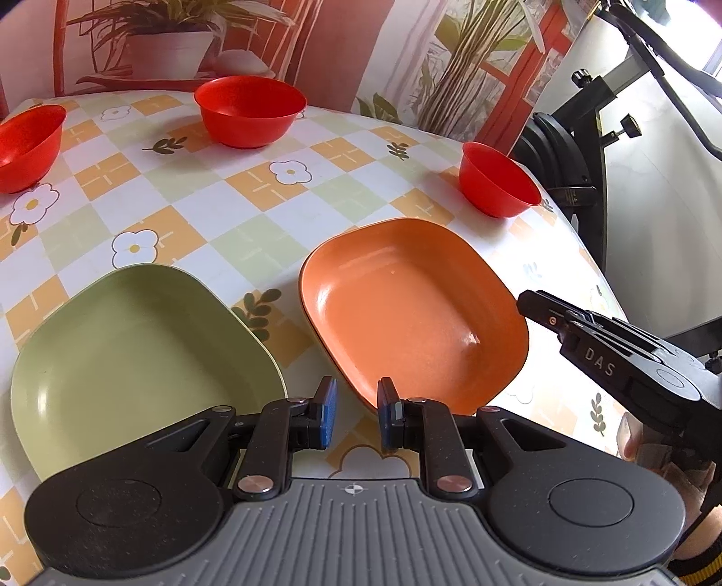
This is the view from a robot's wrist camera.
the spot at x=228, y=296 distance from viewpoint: 21.9 centimetres
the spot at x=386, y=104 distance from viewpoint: 55.4 centimetres
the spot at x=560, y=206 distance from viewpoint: 65.7 centimetres
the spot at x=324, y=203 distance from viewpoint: 29.9 centimetres
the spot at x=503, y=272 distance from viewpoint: 33.2 centimetres
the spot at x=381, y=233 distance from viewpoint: 24.1 centimetres
